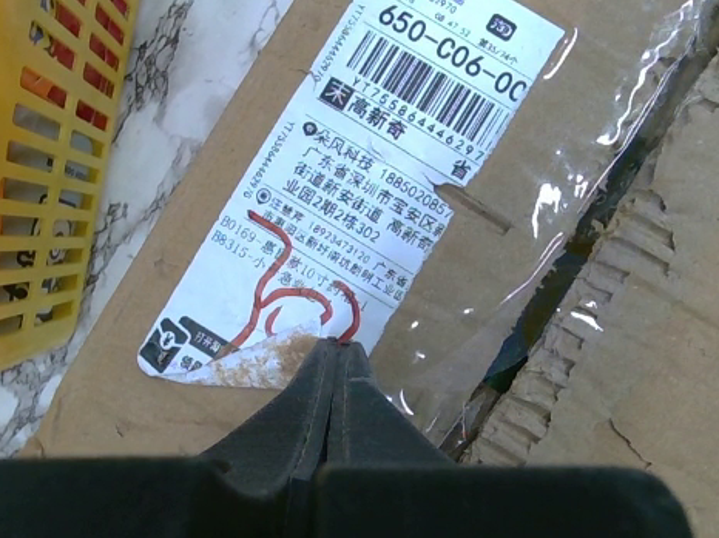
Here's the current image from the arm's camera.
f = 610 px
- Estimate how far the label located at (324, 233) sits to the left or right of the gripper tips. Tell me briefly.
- For the label located at (324, 233): 0.4 cm to the left.
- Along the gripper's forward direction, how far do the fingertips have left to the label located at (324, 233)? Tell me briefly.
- About 2.3 cm along the axis.
